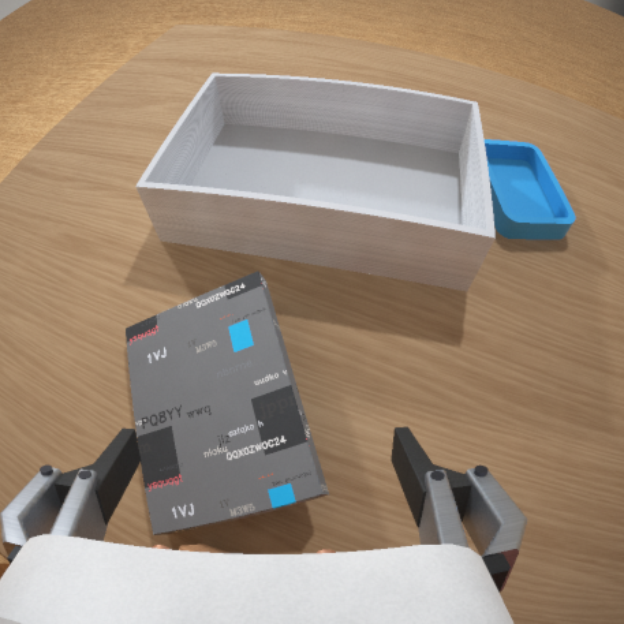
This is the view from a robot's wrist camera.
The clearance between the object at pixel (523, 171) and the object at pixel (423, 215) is 0.2 inches.
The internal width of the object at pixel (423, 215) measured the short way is 5.1 inches.
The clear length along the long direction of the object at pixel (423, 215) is 8.1 inches.
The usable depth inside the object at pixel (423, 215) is 2.0 inches.
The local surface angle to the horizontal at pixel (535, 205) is 0°.
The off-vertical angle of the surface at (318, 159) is 90°.
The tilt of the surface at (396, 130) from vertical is 0°.
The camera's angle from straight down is 29°.
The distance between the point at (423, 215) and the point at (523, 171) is 4.6 inches.
